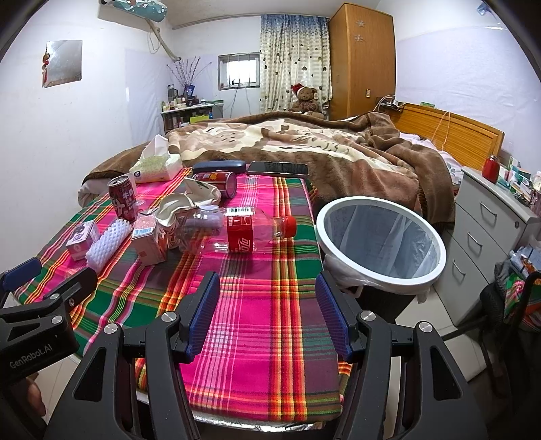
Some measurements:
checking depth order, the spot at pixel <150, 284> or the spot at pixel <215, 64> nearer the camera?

In this photo, of the spot at pixel <150, 284> and the spot at pixel <215, 64>, the one closer to the camera is the spot at pixel <150, 284>.

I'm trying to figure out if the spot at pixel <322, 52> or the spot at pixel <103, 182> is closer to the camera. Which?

Of the spot at pixel <322, 52> and the spot at pixel <103, 182>, the camera is closer to the spot at pixel <103, 182>.

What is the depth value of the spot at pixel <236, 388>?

The distance from the camera to the spot at pixel <236, 388> is 13.6 centimetres.

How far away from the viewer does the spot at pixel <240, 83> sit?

The estimated depth of the spot at pixel <240, 83> from the camera is 232.7 centimetres.

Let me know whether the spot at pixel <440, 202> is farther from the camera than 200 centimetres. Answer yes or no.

No

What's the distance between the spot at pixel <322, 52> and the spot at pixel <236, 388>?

From the spot at pixel <322, 52> to the spot at pixel <236, 388> it is 299.7 centimetres.

